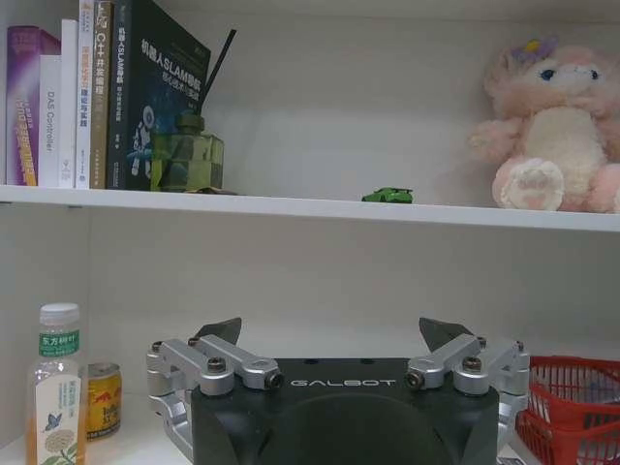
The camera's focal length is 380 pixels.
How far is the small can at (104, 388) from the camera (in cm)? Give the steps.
True size ~ 9.9 cm
Endpoints: (103, 436), (105, 363)
Size in the image = sqrt((105 - 103)**2 + (436 - 363)**2) = 73 px
Distance from the camera = focal length * true size / size in the image = 380 * 9.9 / 73 = 51.5 cm
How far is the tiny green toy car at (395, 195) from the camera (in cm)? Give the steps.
True size ~ 5.9 cm
Endpoints: (367, 195), (412, 195)
Size in the image = 412 - 367 = 45 px
Distance from the camera = focal length * true size / size in the image = 380 * 5.9 / 45 = 49.8 cm
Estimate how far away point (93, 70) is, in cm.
46.5
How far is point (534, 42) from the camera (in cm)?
55.8
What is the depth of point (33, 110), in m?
0.478
